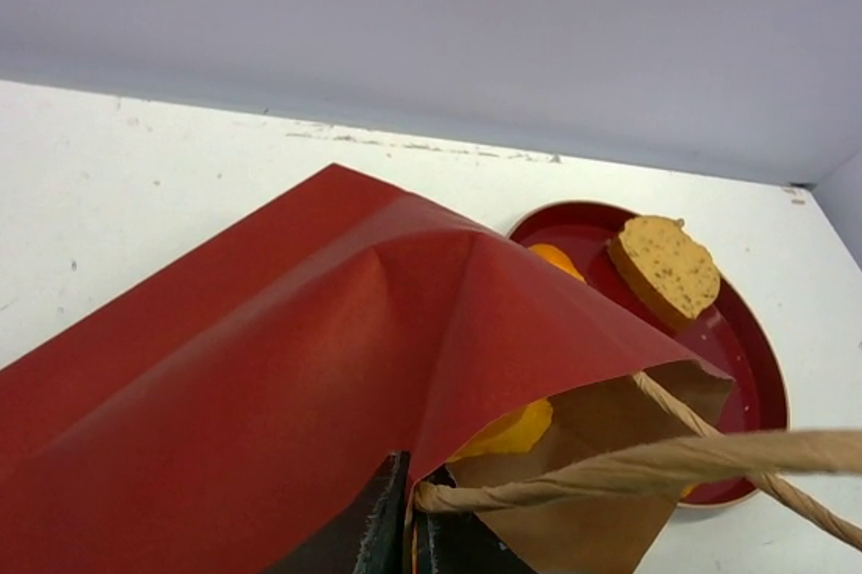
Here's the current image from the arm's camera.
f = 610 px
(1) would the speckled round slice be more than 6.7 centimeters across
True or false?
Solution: true
